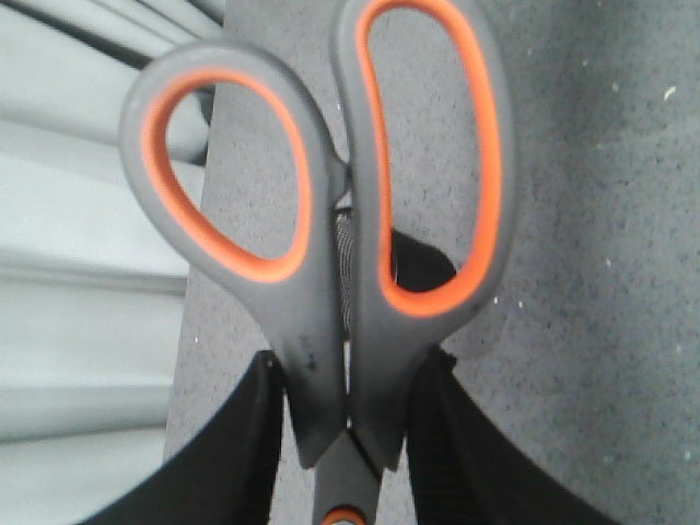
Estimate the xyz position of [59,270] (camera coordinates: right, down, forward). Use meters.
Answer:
(-0.271, 0.028, 0.505)

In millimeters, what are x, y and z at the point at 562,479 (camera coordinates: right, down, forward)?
(130, 147, 334)

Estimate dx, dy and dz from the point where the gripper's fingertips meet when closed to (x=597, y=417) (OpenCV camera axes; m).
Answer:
(0.151, 0.074, 0.215)

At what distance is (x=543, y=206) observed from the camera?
0.382 m

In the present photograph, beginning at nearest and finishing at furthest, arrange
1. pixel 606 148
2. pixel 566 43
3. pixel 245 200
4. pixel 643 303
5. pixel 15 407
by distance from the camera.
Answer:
1. pixel 643 303
2. pixel 606 148
3. pixel 566 43
4. pixel 15 407
5. pixel 245 200

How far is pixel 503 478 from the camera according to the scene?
0.233 ft

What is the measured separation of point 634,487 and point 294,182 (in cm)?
36.7

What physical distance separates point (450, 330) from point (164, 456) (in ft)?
1.681

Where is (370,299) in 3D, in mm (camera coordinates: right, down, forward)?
(4, 12, 111)

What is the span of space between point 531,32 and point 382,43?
142 mm

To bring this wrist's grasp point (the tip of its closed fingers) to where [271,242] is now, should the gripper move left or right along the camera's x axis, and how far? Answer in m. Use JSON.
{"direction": "left", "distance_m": 0.077}

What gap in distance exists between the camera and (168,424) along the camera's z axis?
54.7cm

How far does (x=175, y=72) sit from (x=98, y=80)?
1.719 ft

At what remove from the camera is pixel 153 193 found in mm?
105

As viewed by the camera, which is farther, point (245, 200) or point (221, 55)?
point (245, 200)

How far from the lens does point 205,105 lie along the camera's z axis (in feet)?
2.183

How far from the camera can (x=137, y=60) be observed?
0.603 metres

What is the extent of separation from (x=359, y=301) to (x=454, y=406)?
3.1 centimetres

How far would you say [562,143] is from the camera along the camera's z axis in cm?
38.5

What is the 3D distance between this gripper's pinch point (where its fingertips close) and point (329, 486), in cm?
2.3

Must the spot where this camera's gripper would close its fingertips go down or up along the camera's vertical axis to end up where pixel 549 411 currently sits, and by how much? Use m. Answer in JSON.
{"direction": "down", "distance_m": 0.076}

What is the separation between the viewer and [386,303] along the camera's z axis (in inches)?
4.40

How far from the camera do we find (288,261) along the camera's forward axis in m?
0.109

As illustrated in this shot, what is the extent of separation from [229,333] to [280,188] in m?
0.151

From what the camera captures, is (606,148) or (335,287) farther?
(606,148)

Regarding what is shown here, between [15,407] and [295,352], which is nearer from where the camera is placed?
[295,352]

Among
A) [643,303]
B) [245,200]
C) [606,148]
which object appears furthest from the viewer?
[245,200]
